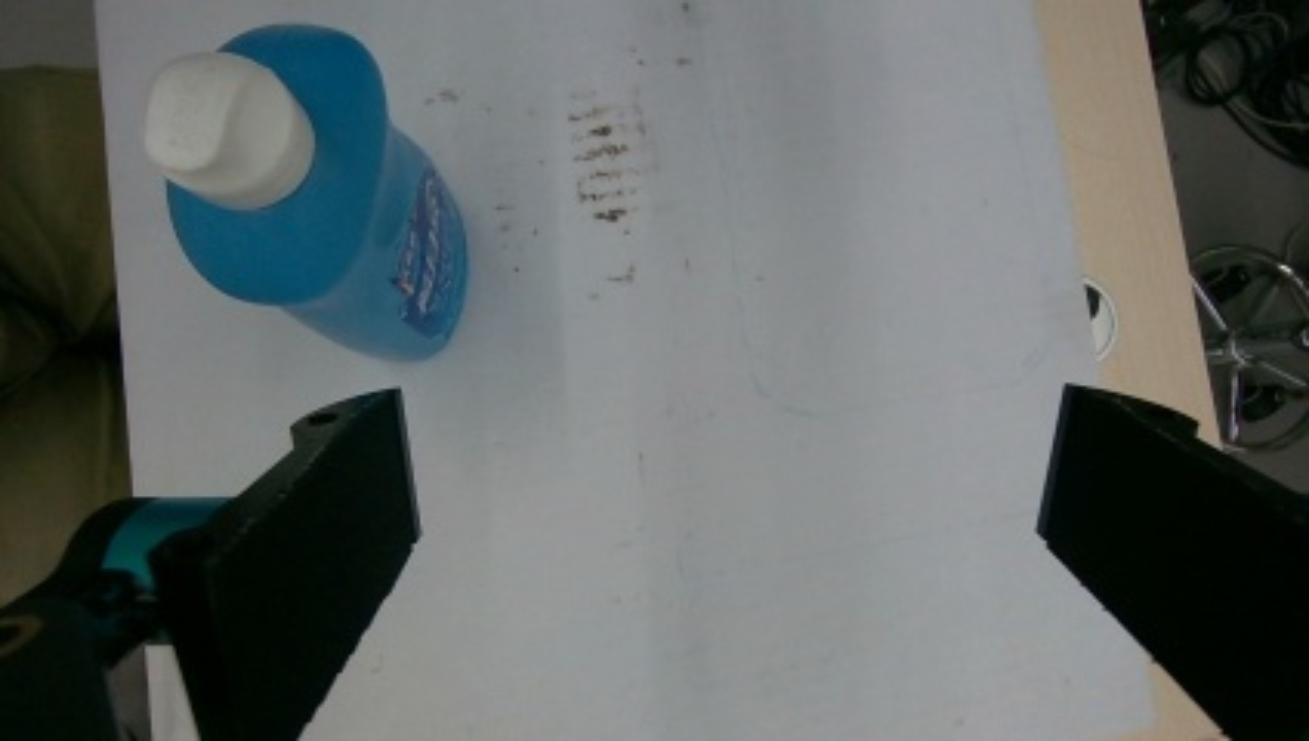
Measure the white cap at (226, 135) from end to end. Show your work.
Real size ≈ 3.1 cm
Endpoints: (198, 192), (261, 65)
Size in pixels = sqrt((261 - 198)^2 + (192 - 65)^2) = 142 px
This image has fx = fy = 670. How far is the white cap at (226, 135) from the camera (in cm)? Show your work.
Depth = focal length * real size / size in pixels = 670 * 3.1 / 142 = 14.6 cm
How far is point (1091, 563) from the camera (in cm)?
8.8
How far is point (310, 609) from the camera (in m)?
0.07
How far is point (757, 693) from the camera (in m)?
0.33
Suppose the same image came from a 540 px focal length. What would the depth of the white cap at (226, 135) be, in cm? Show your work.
Depth = focal length * real size / size in pixels = 540 * 3.1 / 142 = 11.8 cm
